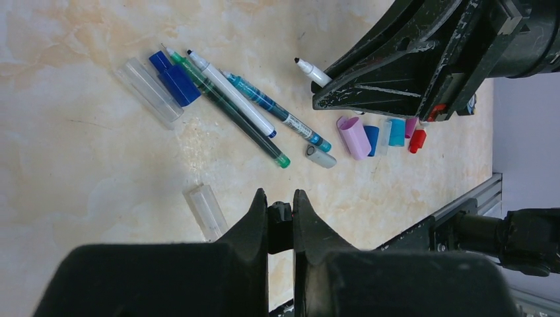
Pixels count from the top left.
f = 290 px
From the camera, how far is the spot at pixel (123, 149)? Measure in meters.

Estimated at 0.161 m.

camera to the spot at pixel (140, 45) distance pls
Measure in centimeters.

Somewhere near 16.4 cm.

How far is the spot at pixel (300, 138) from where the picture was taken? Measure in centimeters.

25.1 cm or so.

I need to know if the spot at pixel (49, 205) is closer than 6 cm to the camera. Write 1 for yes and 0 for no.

0

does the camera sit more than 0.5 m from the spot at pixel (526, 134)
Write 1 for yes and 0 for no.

1

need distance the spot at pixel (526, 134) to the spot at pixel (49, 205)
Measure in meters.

Looks like 0.836 m.

